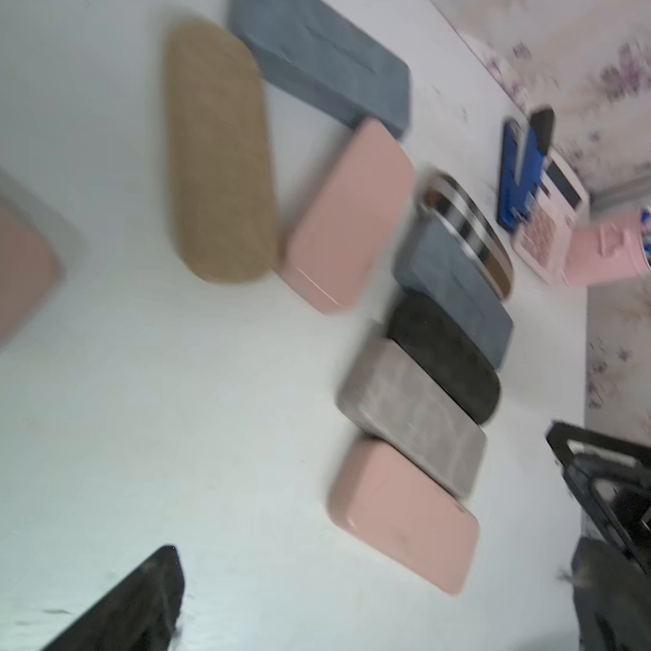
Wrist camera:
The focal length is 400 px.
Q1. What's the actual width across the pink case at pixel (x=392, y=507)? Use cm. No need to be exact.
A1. 7 cm

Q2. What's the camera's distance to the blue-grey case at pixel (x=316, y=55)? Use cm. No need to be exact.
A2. 31 cm

